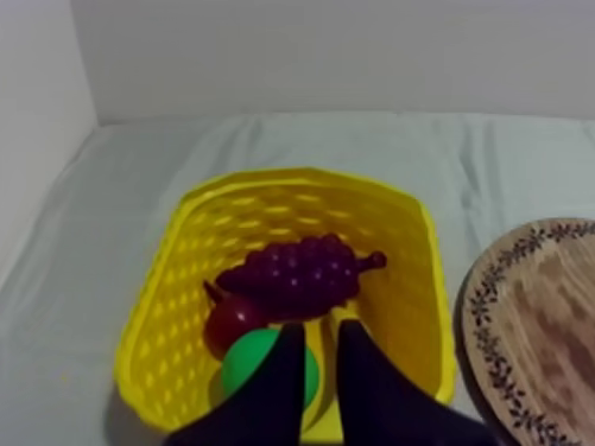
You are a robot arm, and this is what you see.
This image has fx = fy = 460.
### What's the depth to pixel (75,362)? Report lengths in centimeters.
38 cm

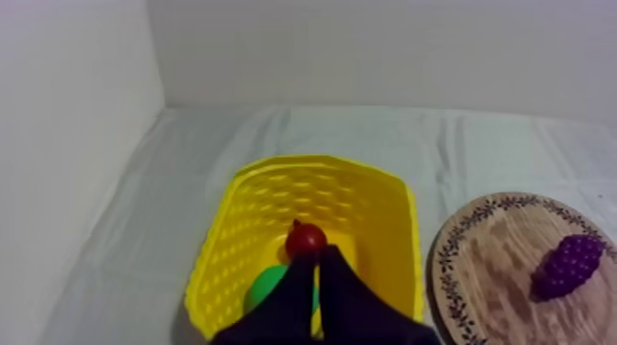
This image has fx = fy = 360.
### What's the depth to pixel (168,72)? Report lengths in centimeters.
70 cm

